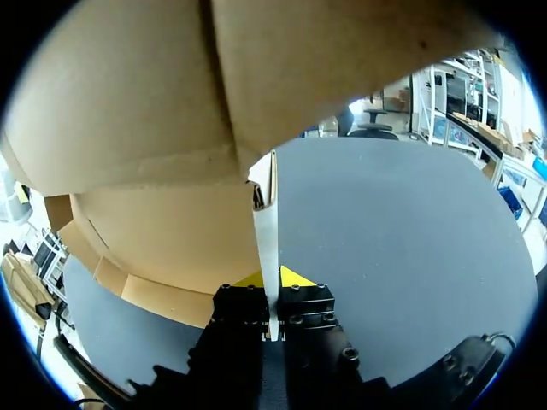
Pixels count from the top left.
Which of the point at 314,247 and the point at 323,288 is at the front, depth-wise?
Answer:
the point at 323,288
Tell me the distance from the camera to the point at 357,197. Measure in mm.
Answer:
248mm
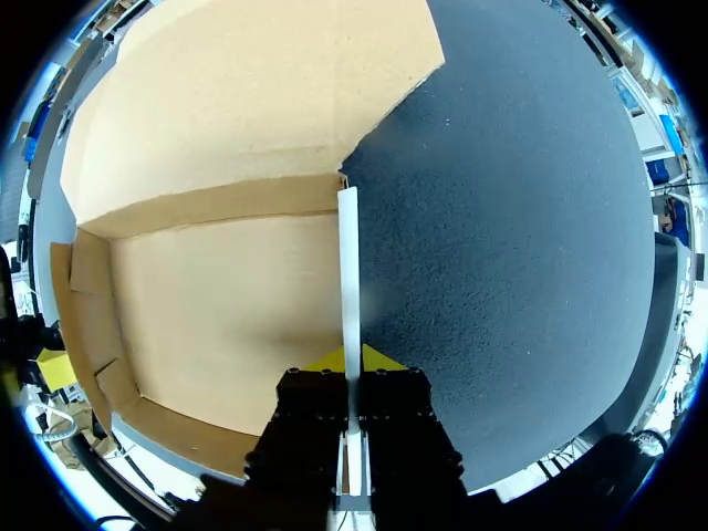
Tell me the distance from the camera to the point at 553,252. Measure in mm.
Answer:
104mm
